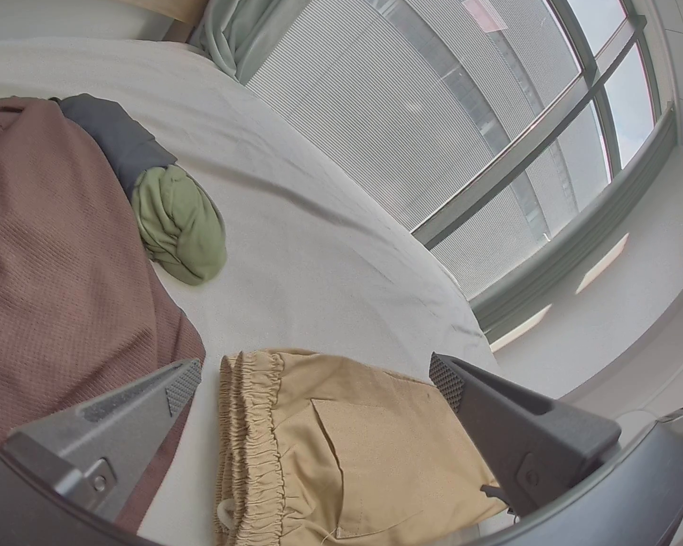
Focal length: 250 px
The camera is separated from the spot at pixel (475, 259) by 1.60 metres.
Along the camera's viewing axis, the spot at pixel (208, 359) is 0.19 metres out.
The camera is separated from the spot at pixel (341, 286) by 0.42 metres.
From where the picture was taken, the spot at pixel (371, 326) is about 0.42 metres away.
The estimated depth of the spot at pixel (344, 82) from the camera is 0.92 metres.
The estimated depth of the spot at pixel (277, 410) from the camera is 0.17 metres.
